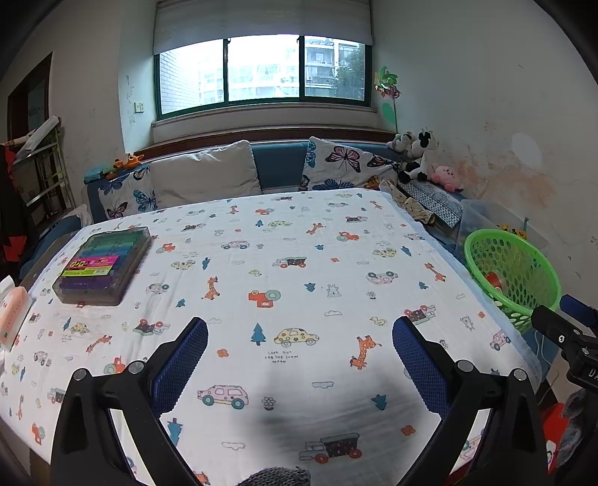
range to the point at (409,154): 128cm
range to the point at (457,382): 6cm
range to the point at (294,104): 168cm
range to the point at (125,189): 104cm
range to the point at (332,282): 34cm
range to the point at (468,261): 34cm
